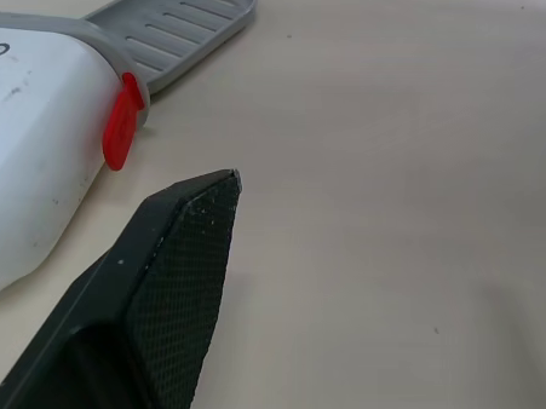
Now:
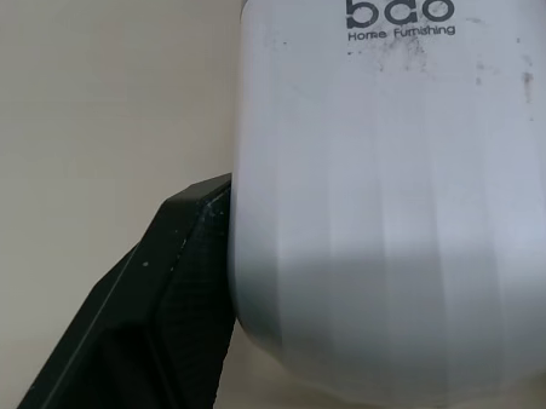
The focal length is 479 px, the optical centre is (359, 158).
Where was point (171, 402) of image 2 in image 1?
on the gripper
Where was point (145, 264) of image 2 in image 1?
on the gripper
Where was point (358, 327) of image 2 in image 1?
out of view
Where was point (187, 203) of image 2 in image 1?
on the gripper
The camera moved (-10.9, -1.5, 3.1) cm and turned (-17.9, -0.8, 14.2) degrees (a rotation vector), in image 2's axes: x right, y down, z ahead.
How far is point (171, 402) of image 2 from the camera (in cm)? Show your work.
Same point in image 1: it moves with the camera, so can't triangulate
Depth ~ 6.5 cm
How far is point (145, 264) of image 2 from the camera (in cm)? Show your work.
Same point in image 1: it moves with the camera, so can't triangulate
Depth ~ 6.6 cm
